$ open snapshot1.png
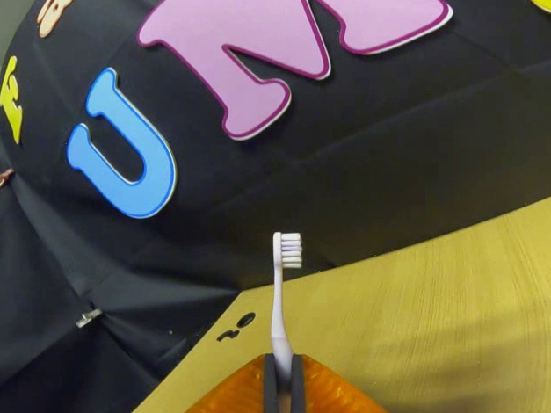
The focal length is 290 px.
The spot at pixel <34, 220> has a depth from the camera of 74.3 cm.
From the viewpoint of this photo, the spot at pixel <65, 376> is 59.0 cm away.
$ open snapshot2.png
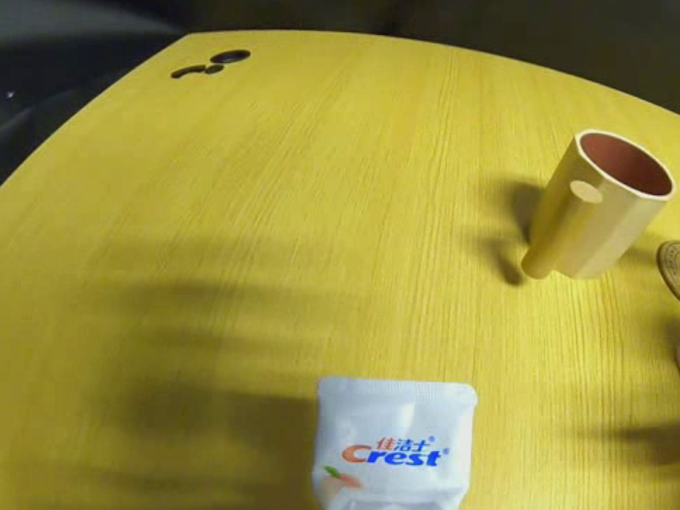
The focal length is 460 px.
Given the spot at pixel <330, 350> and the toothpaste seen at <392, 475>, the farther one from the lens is the spot at pixel <330, 350>.
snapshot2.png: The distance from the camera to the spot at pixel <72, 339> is 27.2 cm.
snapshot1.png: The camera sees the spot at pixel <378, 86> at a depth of 30.1 cm.
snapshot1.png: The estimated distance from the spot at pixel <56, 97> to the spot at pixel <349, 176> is 66.5 cm.
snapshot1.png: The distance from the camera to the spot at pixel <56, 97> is 46.3 cm.
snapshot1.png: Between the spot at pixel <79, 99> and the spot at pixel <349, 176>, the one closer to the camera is the spot at pixel <349, 176>.
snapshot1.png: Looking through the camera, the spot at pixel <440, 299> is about 29.3 cm away.
